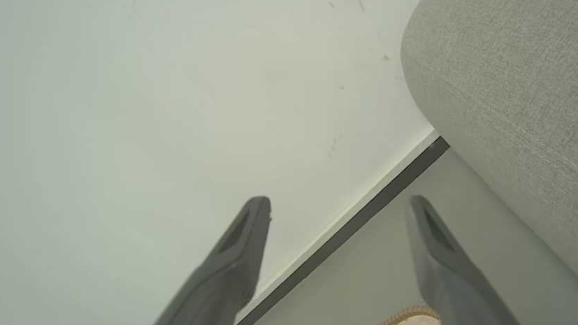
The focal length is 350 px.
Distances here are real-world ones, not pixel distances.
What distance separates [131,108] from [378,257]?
1.801ft

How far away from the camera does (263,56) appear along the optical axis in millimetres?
604

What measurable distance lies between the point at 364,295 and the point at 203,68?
53.2cm

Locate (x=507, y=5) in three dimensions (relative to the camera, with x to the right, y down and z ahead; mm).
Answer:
(177, -129, 263)

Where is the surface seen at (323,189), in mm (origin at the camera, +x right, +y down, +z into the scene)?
(76, 58, 742)

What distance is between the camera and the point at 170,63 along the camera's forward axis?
2.003ft

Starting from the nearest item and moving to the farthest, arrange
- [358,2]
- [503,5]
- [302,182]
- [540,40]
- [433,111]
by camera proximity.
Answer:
[540,40], [503,5], [433,111], [358,2], [302,182]

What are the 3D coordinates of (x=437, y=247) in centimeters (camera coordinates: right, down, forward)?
(3.9, 2.3, 8.4)

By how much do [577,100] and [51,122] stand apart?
29.27 inches

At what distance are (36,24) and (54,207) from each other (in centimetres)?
34.7

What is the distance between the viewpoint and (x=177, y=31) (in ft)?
1.924

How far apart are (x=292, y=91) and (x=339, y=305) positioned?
468 millimetres

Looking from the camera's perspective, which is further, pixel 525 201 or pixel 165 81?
pixel 165 81

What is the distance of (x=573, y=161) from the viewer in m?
0.178

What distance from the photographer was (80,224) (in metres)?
0.766

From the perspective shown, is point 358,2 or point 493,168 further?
point 358,2

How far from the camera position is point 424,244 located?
87 mm

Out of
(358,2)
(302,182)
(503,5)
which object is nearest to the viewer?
(503,5)

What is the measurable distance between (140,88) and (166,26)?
11.5 centimetres

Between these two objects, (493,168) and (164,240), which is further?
(164,240)

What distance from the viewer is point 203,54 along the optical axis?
0.604 m

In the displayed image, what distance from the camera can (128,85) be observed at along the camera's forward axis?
2.059 ft

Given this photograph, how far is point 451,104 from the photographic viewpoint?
12.73 inches
